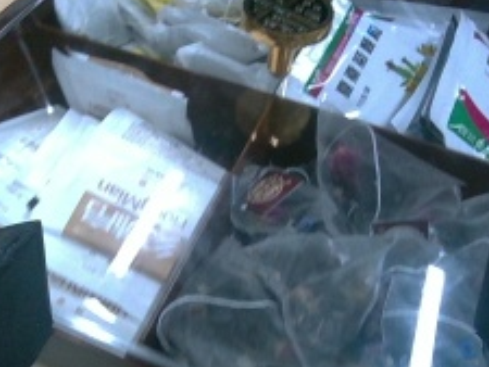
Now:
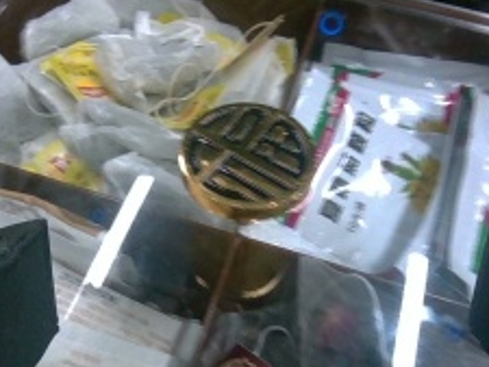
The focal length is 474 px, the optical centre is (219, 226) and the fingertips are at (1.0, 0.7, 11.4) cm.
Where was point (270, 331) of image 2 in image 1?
[292, 171]
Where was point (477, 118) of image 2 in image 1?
[460, 31]
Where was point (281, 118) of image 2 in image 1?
out of view
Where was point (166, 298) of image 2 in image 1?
[214, 153]
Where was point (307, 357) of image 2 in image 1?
[321, 173]
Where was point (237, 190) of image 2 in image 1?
[280, 26]
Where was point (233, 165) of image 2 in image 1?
[277, 13]
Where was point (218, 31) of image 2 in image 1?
out of view
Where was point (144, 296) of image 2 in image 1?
[199, 148]
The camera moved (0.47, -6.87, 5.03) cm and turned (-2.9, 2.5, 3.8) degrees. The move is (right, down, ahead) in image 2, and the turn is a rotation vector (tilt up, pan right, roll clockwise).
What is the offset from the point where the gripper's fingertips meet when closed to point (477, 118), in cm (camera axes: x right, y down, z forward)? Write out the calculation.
Match in image 1: (460, 31)
Lens distortion: small
Corrected for the turn = (460, 31) rotated by (2.9, -2.5, -3.8) degrees = (426, -8)
Shift in y = -8 - 118 = -126 px
Pixels from centre = -8 - 226 = -234 px
Depth = (focal length * move down - pixels from centre * move ahead) / shift = (474 * (-6.87) - (-234) * 5.03) / (-126) = (-3256.38 - (-1177.02)) / (-126) = -2079.36 / (-126) = 16.5 cm
Right of the camera = (x - centre x) * depth / focal length = (477 - 219) * 16.5 / 474 = 9.0 cm
Down from the camera = (y - centre y) * depth / focal length = (118 - 226) * 16.5 / 474 = -3.8 cm
Offset = (right, down, depth) - fingertips = (9.0, -3.8, 16.5) - (1.0, 0.7, 11.4) = (8.0, -4.5, 5.1) cm
If I closed now, would that point be between the fingertips? no
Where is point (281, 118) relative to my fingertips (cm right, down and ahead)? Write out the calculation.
Match in image 1: out of view, so can't triangulate
Estimated depth: about 11.8 cm
Right of the camera = (x - centre x) * depth / focal length = (281 - 219) * 11.8 / 474 = 1.5 cm
Down from the camera = (y - centre y) * depth / focal length = (118 - 226) * 11.8 / 474 = -2.7 cm
Offset = (right, down, depth) - fingertips = (1.5, -2.7, 11.8) - (1.0, 0.7, 11.4) = (0.5, -3.4, 0.4) cm
If I closed now, would that point be between the fingertips? no
